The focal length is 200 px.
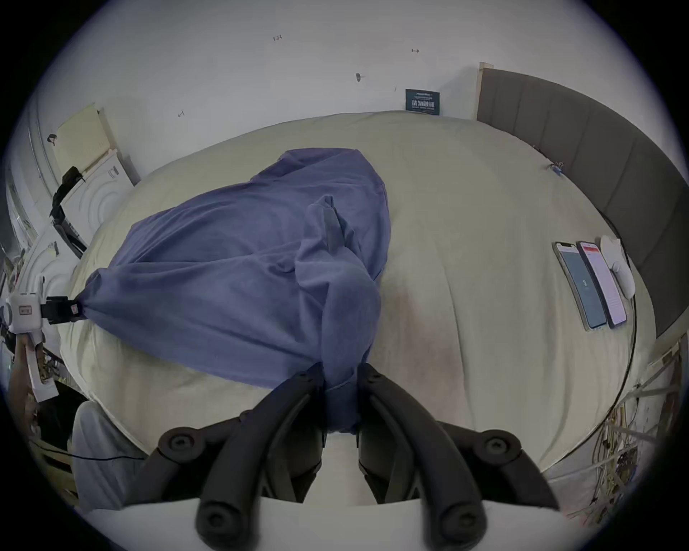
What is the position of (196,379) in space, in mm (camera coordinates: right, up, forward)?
(-149, -104, 153)

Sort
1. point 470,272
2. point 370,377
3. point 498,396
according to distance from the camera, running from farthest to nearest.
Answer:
point 470,272 → point 498,396 → point 370,377

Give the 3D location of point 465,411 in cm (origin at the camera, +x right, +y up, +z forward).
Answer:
(9.7, -10.8, 12.0)

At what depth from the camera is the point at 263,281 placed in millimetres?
185

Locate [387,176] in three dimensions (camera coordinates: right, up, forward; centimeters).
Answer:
(7.1, 16.4, 30.5)

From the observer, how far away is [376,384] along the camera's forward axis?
0.080m

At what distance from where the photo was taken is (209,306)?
7.07 inches

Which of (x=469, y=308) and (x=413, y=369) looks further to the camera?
(x=469, y=308)

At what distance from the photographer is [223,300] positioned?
18.0cm

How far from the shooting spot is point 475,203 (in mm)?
249

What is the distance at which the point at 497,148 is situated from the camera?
0.371 metres

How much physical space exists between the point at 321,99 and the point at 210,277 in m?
0.988

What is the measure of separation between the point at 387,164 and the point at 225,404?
0.416 m

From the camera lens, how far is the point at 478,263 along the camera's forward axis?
0.194m

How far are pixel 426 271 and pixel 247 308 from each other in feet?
0.584

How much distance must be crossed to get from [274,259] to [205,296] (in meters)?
0.089

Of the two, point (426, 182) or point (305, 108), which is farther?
point (305, 108)

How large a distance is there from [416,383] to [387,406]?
93 mm

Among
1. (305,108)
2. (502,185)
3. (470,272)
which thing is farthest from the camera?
(305,108)

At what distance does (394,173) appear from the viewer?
30.9 cm

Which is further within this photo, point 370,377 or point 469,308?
point 469,308

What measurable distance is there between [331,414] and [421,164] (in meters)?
0.390

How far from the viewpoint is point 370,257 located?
203 mm
